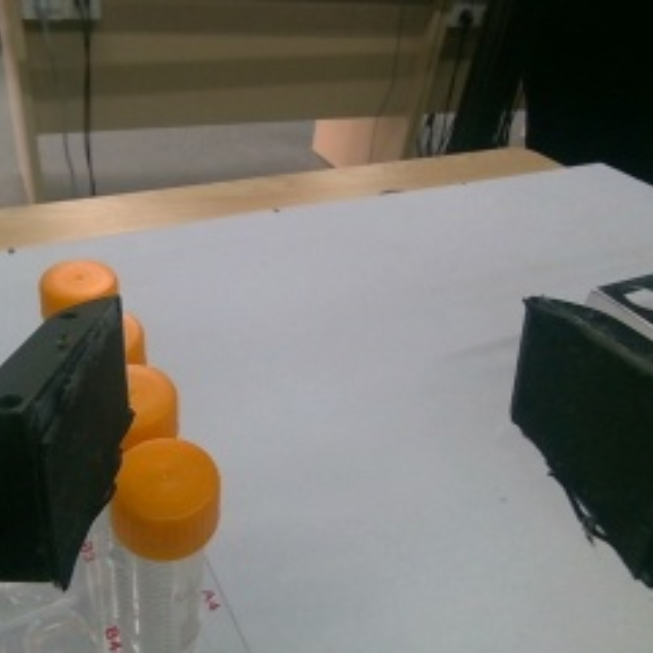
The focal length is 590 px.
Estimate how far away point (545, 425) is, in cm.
9.2
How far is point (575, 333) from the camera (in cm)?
8.6
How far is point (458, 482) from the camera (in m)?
0.270
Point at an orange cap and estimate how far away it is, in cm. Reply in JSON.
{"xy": [167, 499], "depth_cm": 10.6}
